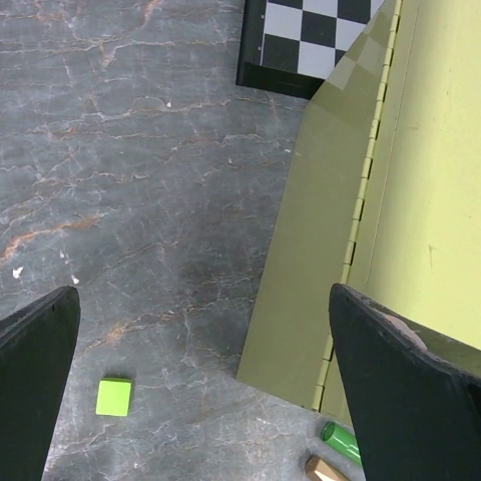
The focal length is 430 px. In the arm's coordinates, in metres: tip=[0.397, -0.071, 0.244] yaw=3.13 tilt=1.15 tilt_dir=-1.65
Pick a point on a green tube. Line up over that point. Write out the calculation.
Green tube: at (338, 438)
Where the gripper would land: (164, 333)
Offset right in the picture ≈ 0.146 m
Offset up in the picture ≈ -0.086 m
Picture right, in the arm's axes = (cos(yaw), sin(yaw)) = (cos(3.13), sin(3.13)) = (-1.000, 0.012)
Picture up, in the arm's axes = (-sin(yaw), cos(yaw)) = (-0.012, -1.000)
Move = offset right * picture right + offset up * picture up = 0.146 * (-1.000, 0.012) + (-0.086) * (-0.012, -1.000) = (-0.145, 0.088) m
New position = tip + move = (0.397, -0.071) + (-0.145, 0.088) = (0.252, 0.017) m
Distance to move = sqrt((-0.145)^2 + 0.088^2) = 0.170 m
Lined up already (within 0.02 m)? 0.170 >= 0.02, so no
